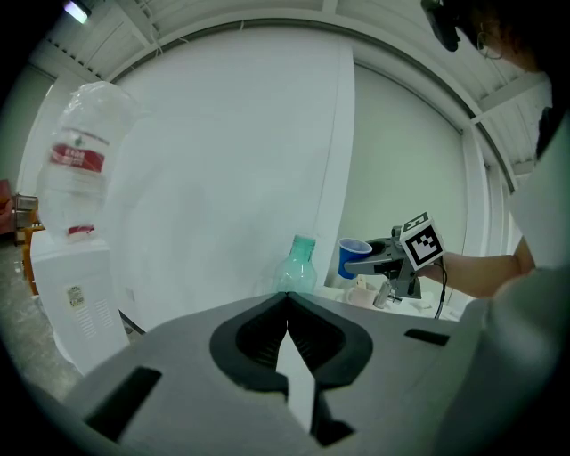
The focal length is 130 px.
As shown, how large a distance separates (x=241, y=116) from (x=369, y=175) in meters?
0.707

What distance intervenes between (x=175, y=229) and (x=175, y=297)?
345 millimetres

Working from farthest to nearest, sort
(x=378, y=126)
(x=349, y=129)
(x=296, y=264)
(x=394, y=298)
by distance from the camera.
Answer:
(x=378, y=126), (x=349, y=129), (x=394, y=298), (x=296, y=264)

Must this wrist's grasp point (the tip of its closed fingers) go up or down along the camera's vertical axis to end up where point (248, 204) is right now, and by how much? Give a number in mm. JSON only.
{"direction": "up", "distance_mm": 138}

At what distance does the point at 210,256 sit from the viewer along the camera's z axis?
50.4 cm

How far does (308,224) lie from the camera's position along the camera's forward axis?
0.496 m

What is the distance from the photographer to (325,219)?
494 mm

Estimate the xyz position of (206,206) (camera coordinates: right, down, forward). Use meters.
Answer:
(-0.323, -0.083, 0.500)

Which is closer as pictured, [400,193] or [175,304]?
[175,304]

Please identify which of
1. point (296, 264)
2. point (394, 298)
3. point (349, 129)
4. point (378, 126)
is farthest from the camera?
point (378, 126)

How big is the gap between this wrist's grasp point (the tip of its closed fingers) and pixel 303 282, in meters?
0.268

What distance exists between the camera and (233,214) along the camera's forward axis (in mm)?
499

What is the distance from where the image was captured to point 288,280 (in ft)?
1.137

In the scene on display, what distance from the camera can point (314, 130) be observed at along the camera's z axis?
0.486 metres

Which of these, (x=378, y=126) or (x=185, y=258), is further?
(x=378, y=126)

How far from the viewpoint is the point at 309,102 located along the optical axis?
1.588ft

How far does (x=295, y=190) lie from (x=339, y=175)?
0.615ft

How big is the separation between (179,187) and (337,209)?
68.2 cm

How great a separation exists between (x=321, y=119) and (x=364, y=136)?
353 millimetres

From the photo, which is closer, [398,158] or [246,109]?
[246,109]

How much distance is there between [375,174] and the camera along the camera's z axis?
643 millimetres

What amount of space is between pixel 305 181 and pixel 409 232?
1.278 ft

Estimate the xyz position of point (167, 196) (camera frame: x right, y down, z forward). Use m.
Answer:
(-0.547, -0.141, 0.501)

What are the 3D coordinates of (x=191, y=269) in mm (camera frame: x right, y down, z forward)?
(-415, 189, 507)

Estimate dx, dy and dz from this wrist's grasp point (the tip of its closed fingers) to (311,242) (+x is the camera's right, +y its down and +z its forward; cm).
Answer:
(6.5, -0.8, 26.2)

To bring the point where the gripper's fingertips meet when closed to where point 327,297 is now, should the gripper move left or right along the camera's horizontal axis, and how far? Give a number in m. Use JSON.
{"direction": "right", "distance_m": 0.153}

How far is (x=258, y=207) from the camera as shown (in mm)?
497
